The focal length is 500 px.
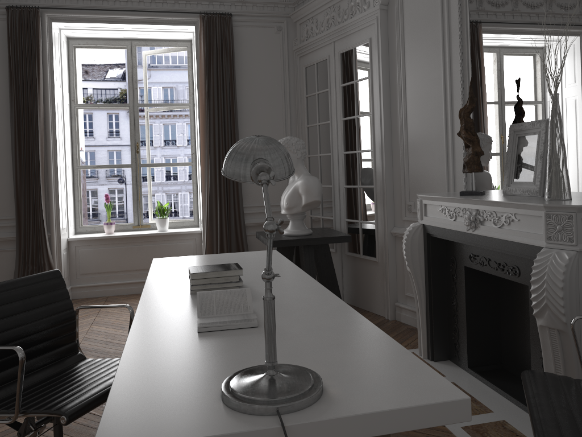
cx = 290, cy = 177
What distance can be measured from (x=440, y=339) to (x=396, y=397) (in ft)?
7.72

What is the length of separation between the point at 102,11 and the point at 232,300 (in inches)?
173

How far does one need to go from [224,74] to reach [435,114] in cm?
255

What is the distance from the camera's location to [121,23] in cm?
544

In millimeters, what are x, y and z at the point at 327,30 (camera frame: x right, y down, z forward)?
(376, -1507, 5150)

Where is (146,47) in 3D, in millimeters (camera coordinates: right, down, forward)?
(-2567, -2308, 8917)

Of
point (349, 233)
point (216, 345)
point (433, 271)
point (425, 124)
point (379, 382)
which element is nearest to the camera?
point (379, 382)

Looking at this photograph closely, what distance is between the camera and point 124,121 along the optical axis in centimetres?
881

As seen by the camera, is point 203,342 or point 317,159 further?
point 317,159

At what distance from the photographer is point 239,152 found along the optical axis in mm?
1470

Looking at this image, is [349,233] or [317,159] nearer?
[349,233]

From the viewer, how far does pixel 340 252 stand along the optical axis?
5.09 m

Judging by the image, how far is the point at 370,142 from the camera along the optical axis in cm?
460

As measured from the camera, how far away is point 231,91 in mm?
5572

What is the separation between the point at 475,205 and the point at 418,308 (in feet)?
3.40

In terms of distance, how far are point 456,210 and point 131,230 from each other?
4.26m

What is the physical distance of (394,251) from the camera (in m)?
4.43

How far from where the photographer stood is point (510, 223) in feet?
8.45

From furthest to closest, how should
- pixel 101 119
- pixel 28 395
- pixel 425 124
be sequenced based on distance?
pixel 101 119, pixel 425 124, pixel 28 395

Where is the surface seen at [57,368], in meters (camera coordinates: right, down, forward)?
(-1.01, 0.82, 2.17)

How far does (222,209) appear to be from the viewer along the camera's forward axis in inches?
219

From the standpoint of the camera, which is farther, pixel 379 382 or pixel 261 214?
pixel 261 214

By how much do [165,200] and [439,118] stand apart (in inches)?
243
